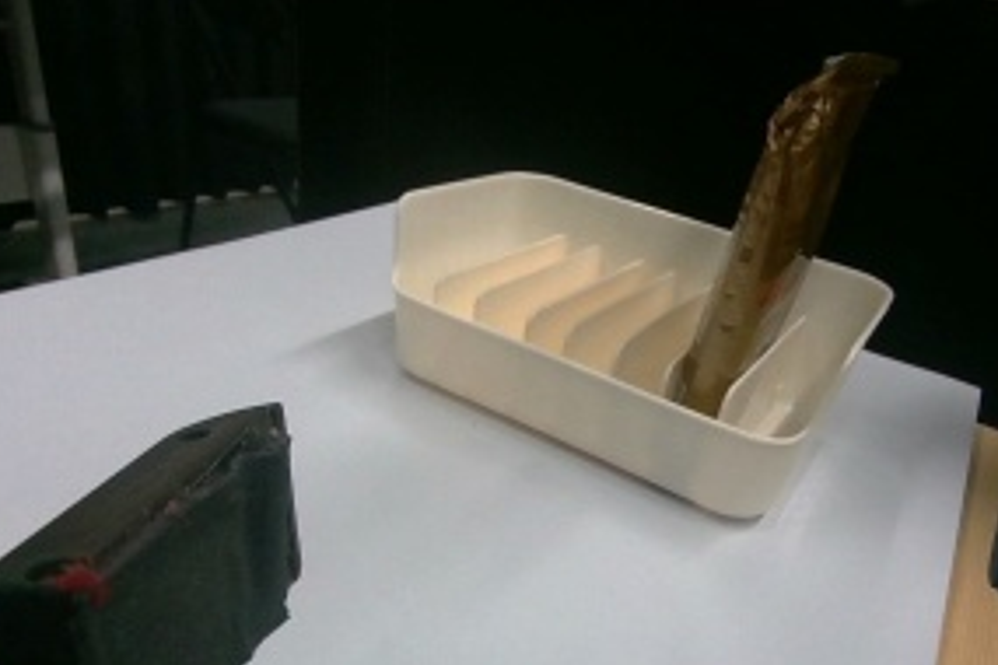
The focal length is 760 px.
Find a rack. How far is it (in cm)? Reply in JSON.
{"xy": [604, 418], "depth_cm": 34.7}
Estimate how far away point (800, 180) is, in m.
0.289
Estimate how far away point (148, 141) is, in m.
2.153
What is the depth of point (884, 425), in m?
0.461
